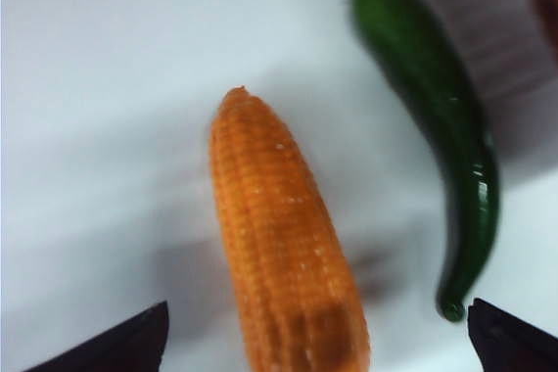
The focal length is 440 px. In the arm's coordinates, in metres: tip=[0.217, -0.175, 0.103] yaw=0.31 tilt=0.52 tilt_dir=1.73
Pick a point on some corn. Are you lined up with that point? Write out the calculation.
Corn: pixel (299, 305)
Spot straight below the gripper: (313, 311)
Error right in the image ≈ -0.006 m
Error up in the image ≈ 0.002 m
Image right, in the arm's axes = (cos(yaw), sin(yaw)) = (cos(0.31), sin(0.31)) = (0.952, 0.305)
Image up, in the arm's axes = (-sin(yaw), cos(yaw)) = (-0.305, 0.952)
Move = error right · image right + error up · image up = -0.006 · (0.952, 0.305) + 0.002 · (-0.305, 0.952) = (-0.006, 0.000) m
New position = tip + move = (0.217, -0.175) + (-0.006, 0.000) = (0.211, -0.175) m
Length of the move = √((-0.006)² + 0.000²) = 0.006 m
Lined up (within 0.02 m)? 0.006 < 0.02, so yes
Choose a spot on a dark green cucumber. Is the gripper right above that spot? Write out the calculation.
Dark green cucumber: pixel (405, 38)
Spot straight below the gripper: (313, 311)
Error right in the image ≈ 0.042 m
Error up in the image ≈ 0.117 m
Image right, in the arm's axes = (cos(yaw), sin(yaw)) = (cos(0.31), sin(0.31)) = (0.952, 0.305)
Image up, in the arm's axes = (-sin(yaw), cos(yaw)) = (-0.305, 0.952)
Move = error right · image right + error up · image up = 0.042 · (0.952, 0.305) + 0.117 · (-0.305, 0.952) = (0.004, 0.124) m
New position = tip + move = (0.217, -0.175) + (0.004, 0.124) = (0.221, -0.051) m
Length of the move = √(0.004² + 0.124²) = 0.124 m
Lined up (within 0.02 m)? 0.124 ≥ 0.02, so no
